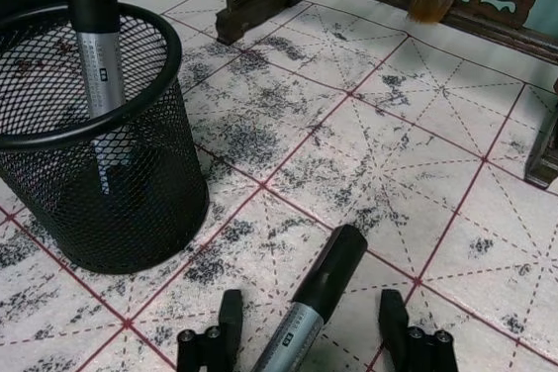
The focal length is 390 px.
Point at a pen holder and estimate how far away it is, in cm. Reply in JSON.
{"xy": [89, 154], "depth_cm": 13.4}
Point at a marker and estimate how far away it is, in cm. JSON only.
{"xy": [311, 304], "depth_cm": 17.1}
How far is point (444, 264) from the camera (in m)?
0.20
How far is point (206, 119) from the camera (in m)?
0.27
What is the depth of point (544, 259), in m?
0.20
